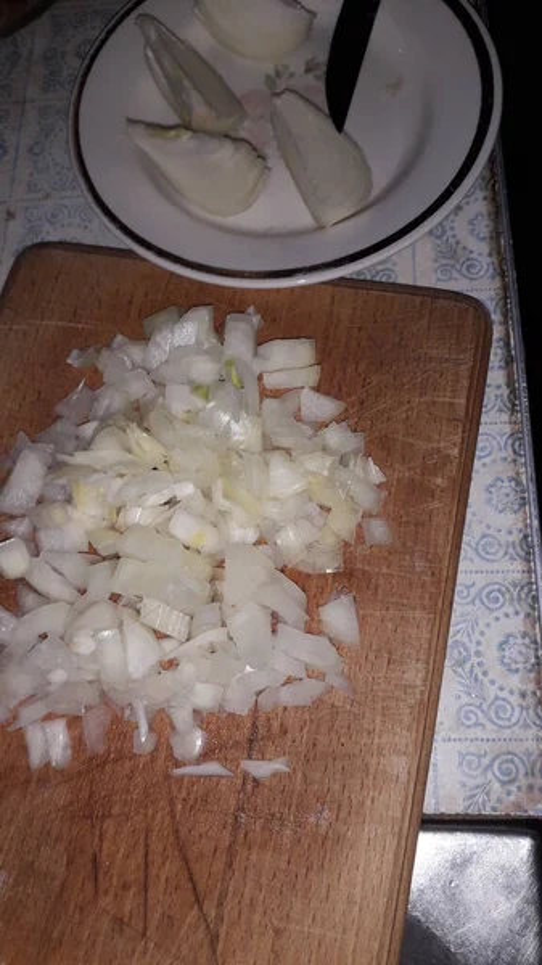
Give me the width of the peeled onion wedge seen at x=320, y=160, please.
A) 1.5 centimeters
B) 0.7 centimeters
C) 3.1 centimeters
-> C)
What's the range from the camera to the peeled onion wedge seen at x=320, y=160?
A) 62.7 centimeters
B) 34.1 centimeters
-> A)
